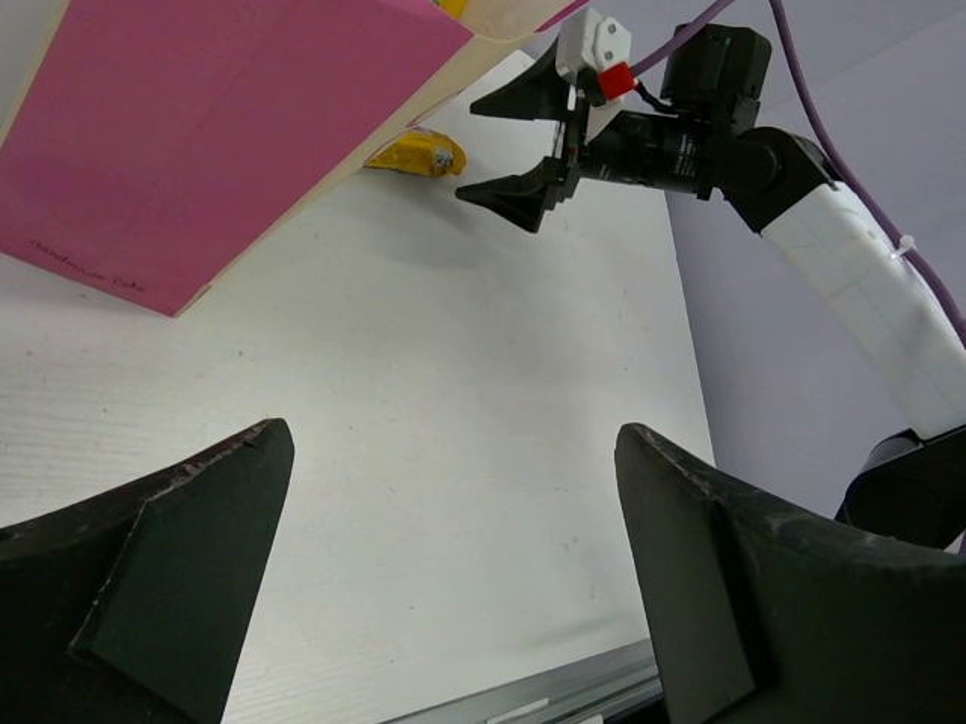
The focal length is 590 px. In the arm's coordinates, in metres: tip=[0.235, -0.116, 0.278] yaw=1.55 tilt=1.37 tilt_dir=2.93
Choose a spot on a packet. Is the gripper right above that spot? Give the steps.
Packet: at (415, 154)
Going straight down, the gripper lands at: (131, 532)
Error right in the picture ≈ 0.145 m
Error up in the picture ≈ 0.335 m
Picture right, in the arm's axes = (cos(yaw), sin(yaw)) = (cos(1.55), sin(1.55)) = (0.021, 1.000)
Picture up, in the arm's axes = (-sin(yaw), cos(yaw)) = (-1.000, 0.021)
Move = error right × picture right + error up × picture up = 0.145 × (0.021, 1.000) + 0.335 × (-1.000, 0.021) = (-0.332, 0.152) m
Goal = tip + move = (0.235, -0.116) + (-0.332, 0.152) = (-0.097, 0.036) m
Length of the move = √((-0.332)² + 0.152²) = 0.365 m
Lined up (within 0.02 m)? 0.365 ≥ 0.02, so no
